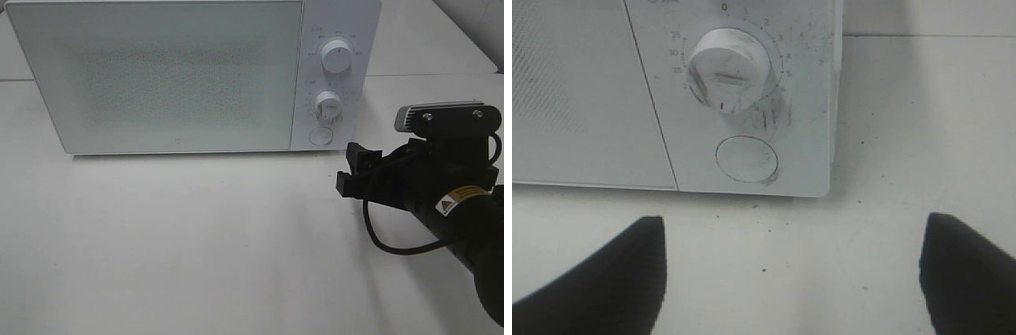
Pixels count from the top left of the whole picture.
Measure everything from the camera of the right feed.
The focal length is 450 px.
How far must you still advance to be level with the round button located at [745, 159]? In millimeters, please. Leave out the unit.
134
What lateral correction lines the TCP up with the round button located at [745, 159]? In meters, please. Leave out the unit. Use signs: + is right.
-0.025
